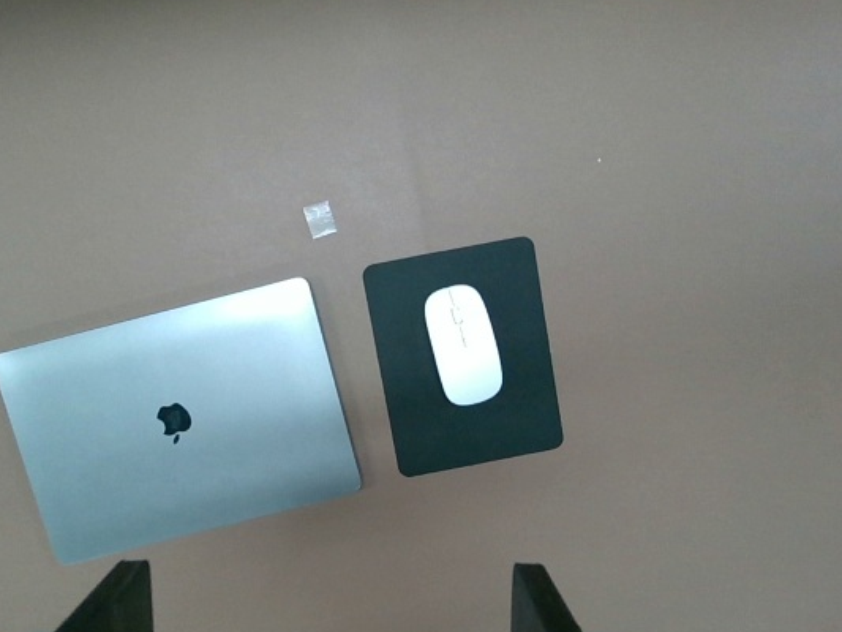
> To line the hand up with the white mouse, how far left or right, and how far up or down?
Shift it 0.098 m right and 0.027 m up.
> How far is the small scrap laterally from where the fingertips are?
Maybe 0.038 m left.
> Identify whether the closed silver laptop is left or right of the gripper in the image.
It's left for the closed silver laptop.
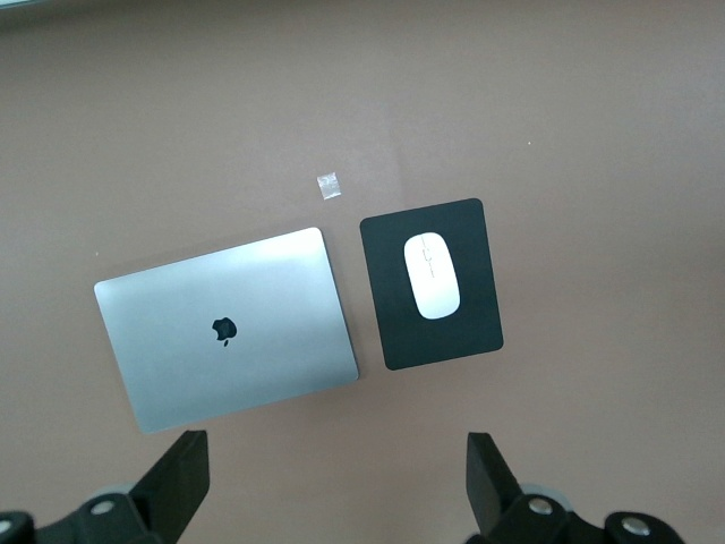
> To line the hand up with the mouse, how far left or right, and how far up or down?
Shift it 0.099 m right and 0.025 m up.
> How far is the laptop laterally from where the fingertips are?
Maybe 0.172 m left.
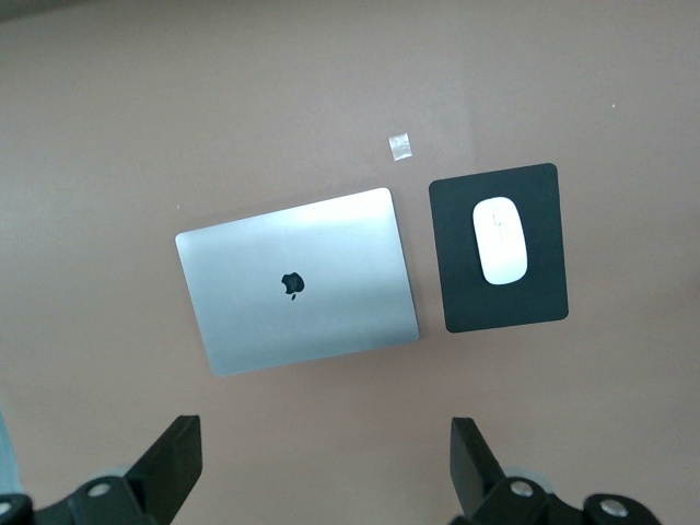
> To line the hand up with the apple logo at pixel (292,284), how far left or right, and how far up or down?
Shift it 0.073 m left and 0.002 m up.
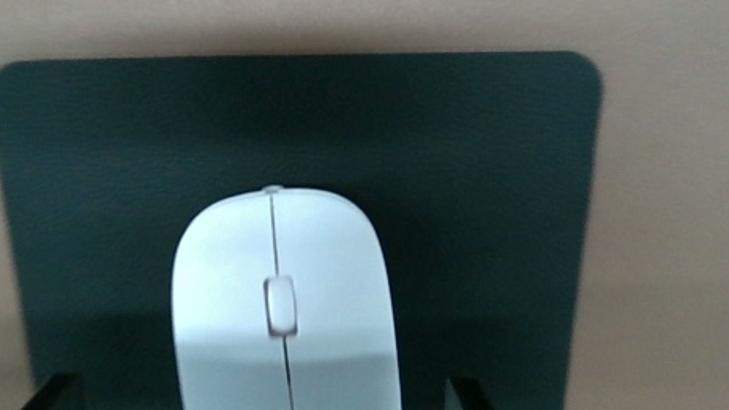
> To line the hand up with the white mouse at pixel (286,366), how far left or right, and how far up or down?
Shift it 0.005 m right and 0.005 m up.
